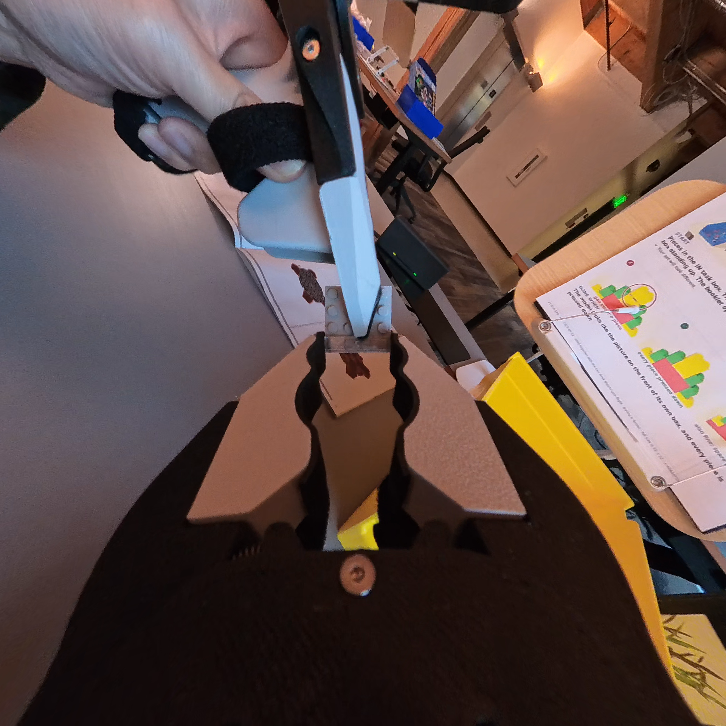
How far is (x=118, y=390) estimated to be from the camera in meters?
0.178

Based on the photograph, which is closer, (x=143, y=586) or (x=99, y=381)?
(x=143, y=586)

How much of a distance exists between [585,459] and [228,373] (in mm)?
398

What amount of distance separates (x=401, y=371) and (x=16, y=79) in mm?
219

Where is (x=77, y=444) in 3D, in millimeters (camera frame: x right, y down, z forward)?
(-145, 41, 154)

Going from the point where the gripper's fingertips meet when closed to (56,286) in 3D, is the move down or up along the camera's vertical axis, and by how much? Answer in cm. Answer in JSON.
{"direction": "up", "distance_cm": 3.4}

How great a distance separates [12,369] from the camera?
154 millimetres

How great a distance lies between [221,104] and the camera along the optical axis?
111mm

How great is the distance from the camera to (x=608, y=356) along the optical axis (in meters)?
0.342

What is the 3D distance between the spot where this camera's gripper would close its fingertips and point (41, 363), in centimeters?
17.0

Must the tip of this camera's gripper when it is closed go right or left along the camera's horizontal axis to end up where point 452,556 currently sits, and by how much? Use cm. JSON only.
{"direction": "right", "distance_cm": 1.7}

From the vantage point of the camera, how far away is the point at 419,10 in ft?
13.580

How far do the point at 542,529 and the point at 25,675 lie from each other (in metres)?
0.187

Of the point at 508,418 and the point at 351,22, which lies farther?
the point at 508,418

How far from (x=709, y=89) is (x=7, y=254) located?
7117mm

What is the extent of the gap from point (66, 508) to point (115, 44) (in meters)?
0.184

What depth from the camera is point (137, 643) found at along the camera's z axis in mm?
43

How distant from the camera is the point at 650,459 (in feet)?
1.034

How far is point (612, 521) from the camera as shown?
331 millimetres

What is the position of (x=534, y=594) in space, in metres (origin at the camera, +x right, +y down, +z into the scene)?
(0.027, 0.036, 0.048)

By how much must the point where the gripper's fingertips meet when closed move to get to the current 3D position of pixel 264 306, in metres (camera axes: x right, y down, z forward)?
(-0.091, -0.040, 0.135)

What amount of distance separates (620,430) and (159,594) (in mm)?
408

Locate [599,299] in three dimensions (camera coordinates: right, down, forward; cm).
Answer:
(27.5, -7.4, 35.4)

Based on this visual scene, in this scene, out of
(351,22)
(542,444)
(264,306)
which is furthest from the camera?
(542,444)

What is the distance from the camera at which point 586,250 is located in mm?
367

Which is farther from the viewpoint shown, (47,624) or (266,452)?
(47,624)

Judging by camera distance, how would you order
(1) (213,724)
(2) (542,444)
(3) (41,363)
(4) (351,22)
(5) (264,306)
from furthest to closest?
(2) (542,444), (5) (264,306), (3) (41,363), (4) (351,22), (1) (213,724)
